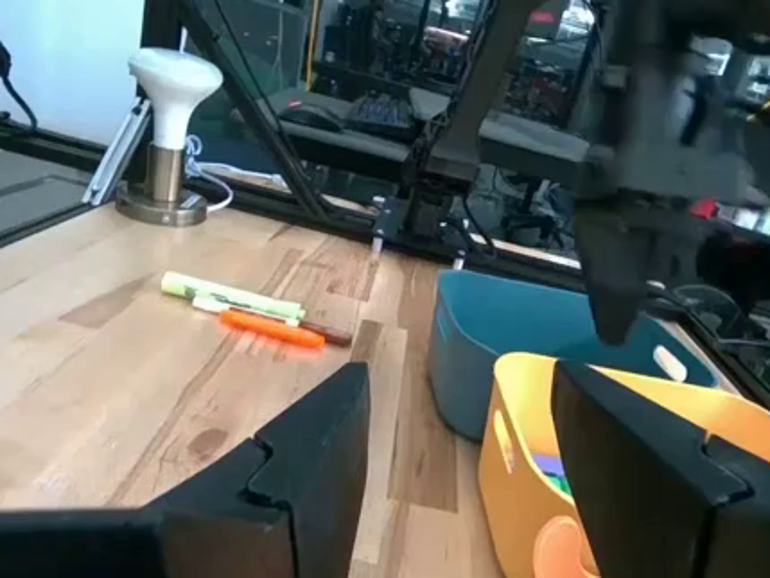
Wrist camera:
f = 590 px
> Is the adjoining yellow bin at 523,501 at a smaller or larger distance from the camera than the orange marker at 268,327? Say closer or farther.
Closer
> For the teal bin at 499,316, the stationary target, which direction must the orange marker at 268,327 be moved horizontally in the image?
Right
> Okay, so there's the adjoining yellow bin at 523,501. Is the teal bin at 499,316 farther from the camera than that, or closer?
Farther
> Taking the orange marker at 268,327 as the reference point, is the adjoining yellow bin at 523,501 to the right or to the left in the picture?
Right
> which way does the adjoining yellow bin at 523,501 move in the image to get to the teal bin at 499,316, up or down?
Up
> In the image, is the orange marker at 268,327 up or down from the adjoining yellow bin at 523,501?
Up
